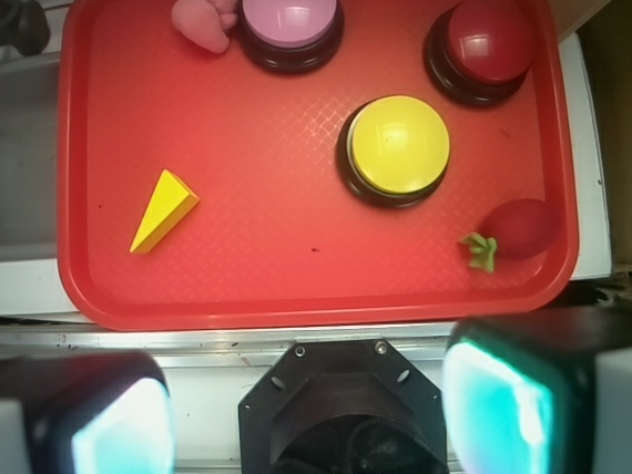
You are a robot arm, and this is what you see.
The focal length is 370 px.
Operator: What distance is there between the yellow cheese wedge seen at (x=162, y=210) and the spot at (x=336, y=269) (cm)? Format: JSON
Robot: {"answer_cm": 14}
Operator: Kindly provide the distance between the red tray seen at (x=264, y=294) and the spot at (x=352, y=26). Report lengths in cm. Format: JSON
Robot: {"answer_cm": 24}
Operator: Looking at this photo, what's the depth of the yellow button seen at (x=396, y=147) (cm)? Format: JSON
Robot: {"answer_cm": 27}
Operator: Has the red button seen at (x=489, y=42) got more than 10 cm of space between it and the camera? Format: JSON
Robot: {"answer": true}
